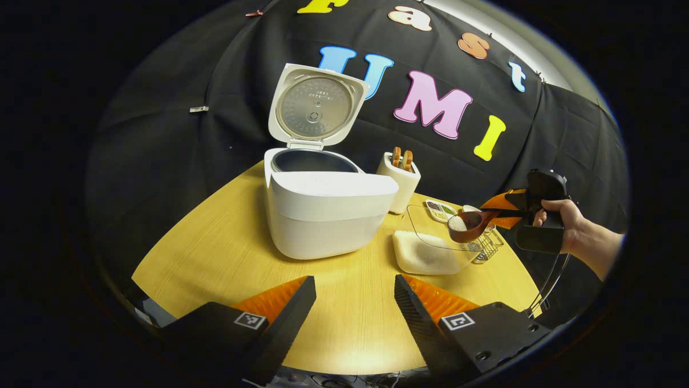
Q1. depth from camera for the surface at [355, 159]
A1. 32.0 inches.

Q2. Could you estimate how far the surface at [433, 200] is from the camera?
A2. 29.2 inches.

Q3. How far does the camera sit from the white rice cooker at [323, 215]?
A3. 10.2 inches.

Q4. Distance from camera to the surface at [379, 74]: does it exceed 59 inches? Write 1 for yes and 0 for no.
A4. 0

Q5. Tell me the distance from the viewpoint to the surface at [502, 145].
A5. 28.3 inches.

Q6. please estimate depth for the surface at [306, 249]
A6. 11.8 inches.

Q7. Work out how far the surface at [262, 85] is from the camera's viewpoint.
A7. 23.8 inches.

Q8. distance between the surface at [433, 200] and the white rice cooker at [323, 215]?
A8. 25.2 inches.

